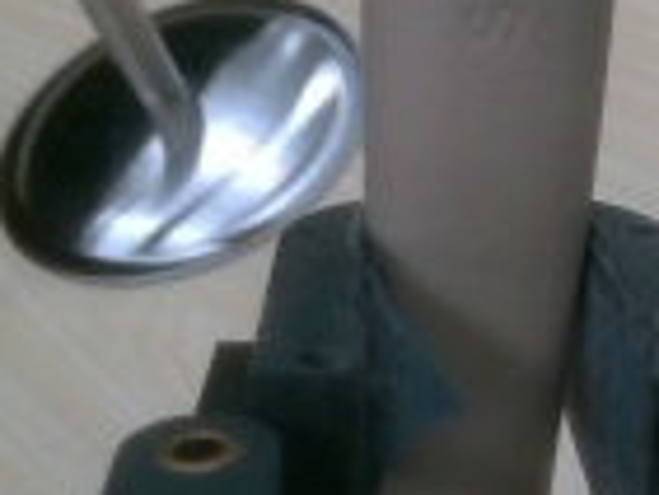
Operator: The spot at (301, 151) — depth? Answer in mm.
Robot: The depth is 370 millimetres.
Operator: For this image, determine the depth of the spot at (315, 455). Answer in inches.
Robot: Estimated at 3.0 inches.
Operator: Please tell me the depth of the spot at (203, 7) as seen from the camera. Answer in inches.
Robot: I'd estimate 17.1 inches.
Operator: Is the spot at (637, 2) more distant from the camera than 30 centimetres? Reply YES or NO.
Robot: YES.
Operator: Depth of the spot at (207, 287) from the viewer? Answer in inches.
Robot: That's 13.8 inches.
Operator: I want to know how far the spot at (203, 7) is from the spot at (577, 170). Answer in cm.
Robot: It's about 36.6 centimetres.
